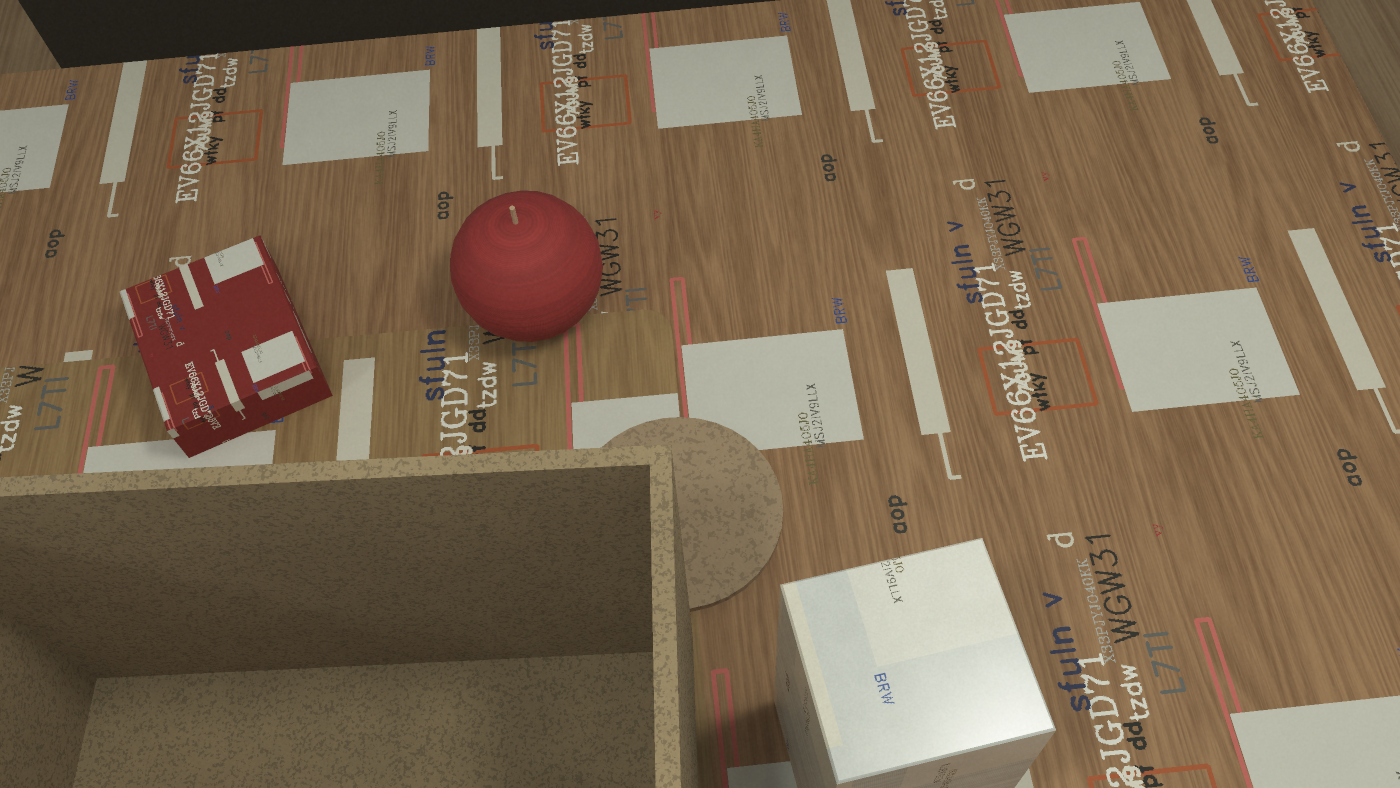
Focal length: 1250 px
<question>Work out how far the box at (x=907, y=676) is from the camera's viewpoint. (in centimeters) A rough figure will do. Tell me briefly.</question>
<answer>Around 39 centimeters.</answer>
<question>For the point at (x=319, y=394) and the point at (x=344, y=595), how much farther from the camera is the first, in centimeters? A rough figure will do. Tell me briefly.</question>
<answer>13 centimeters behind.</answer>
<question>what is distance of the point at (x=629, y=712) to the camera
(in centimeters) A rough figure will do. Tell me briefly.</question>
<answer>Looks like 51 centimeters.</answer>
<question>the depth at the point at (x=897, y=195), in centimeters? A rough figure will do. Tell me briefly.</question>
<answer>That's 66 centimeters.</answer>
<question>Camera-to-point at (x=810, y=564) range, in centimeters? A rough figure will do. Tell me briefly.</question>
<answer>Approximately 55 centimeters.</answer>
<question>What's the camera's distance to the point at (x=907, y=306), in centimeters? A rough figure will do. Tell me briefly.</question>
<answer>Depth: 62 centimeters.</answer>
